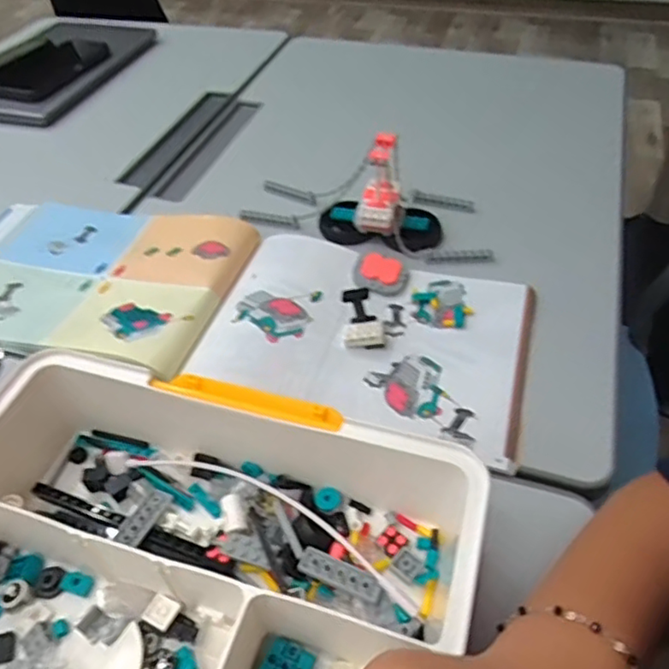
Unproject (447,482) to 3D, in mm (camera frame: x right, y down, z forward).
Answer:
(66, 87, 354)

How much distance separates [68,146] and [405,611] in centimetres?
70.9

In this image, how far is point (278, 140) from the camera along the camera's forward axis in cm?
96.4

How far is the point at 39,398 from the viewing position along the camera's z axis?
399 mm

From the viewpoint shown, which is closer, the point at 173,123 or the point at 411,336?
the point at 411,336

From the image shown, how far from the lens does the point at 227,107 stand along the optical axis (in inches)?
33.48

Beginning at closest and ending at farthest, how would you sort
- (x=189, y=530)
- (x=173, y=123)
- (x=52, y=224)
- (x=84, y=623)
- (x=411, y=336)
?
(x=84, y=623), (x=189, y=530), (x=411, y=336), (x=52, y=224), (x=173, y=123)

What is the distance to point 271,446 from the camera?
0.388 metres

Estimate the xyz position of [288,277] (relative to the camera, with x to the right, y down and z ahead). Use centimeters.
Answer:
(-4.1, -5.0, 53.5)

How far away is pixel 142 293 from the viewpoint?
524mm

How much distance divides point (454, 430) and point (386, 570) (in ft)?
0.401

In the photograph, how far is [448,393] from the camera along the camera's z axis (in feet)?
1.527

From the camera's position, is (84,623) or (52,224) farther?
(52,224)

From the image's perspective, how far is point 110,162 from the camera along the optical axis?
754 millimetres

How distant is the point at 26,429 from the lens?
0.392m

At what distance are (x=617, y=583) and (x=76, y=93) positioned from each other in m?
0.851

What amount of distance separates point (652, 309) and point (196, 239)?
65.6 centimetres

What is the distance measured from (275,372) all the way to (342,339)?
0.210ft

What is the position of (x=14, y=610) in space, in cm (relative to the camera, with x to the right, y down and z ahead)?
(-18.7, 16.1, 34.1)

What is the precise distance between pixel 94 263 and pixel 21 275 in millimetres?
70

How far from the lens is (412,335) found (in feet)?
1.667

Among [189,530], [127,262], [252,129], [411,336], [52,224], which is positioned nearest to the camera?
[189,530]

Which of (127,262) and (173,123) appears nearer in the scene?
(127,262)
